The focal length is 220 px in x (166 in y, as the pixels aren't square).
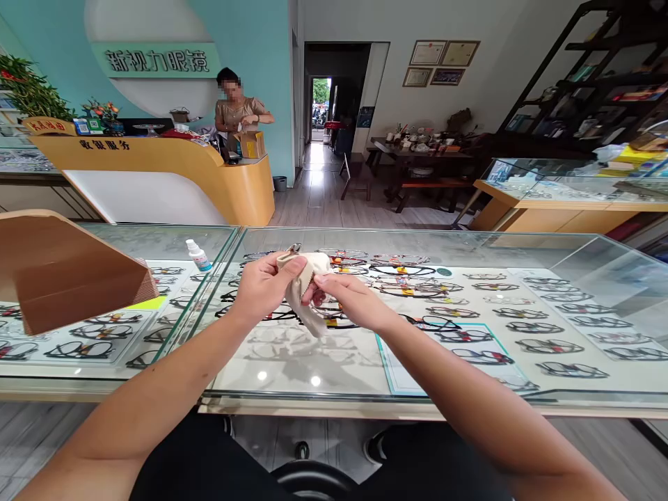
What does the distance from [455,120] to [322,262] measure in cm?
511.0

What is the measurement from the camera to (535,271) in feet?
3.194

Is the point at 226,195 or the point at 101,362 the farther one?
the point at 226,195

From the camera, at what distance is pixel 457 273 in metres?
0.889

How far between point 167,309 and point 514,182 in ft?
8.920

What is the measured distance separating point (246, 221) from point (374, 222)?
138.3cm

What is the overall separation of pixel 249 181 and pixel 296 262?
1.884 metres

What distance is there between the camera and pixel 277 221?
2320mm

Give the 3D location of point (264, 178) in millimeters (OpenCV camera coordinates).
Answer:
(-636, -867, 1889)

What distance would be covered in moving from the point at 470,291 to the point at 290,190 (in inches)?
116.02

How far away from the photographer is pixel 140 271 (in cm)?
41.9

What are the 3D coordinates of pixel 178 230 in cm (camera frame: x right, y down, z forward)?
(-74.3, -13.0, 94.1)

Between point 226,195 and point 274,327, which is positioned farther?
point 226,195

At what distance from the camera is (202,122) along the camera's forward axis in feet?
7.949

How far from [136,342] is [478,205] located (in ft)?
10.207

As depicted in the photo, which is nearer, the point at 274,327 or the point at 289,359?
the point at 289,359

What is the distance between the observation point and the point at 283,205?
9.086 feet

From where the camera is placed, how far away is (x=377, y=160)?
3.857 metres

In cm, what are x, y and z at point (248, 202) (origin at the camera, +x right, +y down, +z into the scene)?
(-81.4, -60.9, 196.3)

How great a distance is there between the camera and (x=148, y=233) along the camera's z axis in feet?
2.965

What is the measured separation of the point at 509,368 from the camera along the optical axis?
582 millimetres
